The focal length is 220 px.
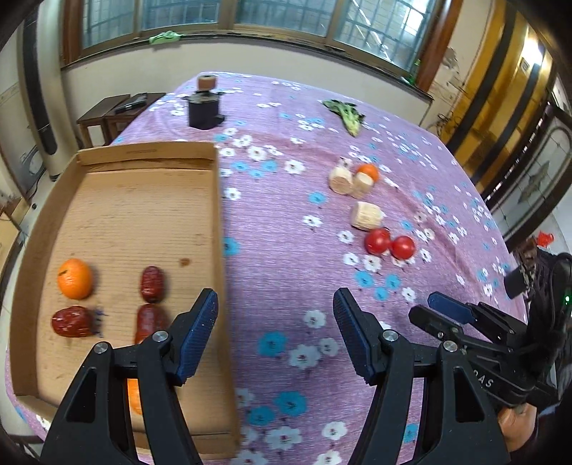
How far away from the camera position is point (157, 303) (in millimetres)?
158

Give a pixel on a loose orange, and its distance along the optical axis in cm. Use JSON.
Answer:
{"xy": [368, 172], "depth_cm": 29.4}

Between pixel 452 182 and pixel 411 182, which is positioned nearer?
pixel 411 182

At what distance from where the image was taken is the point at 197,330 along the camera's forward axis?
84 mm

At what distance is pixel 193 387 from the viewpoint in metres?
0.13

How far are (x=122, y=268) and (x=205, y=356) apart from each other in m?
0.11

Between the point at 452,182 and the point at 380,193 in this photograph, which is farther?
the point at 452,182

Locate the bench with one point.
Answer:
(102, 112)

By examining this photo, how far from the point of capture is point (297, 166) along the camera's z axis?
30.0cm

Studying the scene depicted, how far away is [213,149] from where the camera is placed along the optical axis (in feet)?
0.81

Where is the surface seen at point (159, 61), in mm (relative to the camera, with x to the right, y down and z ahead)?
(-721, -1076, 907)

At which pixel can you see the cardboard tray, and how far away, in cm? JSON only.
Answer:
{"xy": [215, 222], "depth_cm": 19.9}

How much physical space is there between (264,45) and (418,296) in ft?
4.41

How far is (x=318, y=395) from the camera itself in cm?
14.2

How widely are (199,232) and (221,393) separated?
5.88 inches

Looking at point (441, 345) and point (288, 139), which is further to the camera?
point (288, 139)

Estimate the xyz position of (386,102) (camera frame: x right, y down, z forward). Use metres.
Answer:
(0.714, -0.853, 1.097)

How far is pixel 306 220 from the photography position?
25.0cm

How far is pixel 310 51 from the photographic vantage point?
0.91 metres

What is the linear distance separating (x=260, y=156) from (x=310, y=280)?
18.7 cm
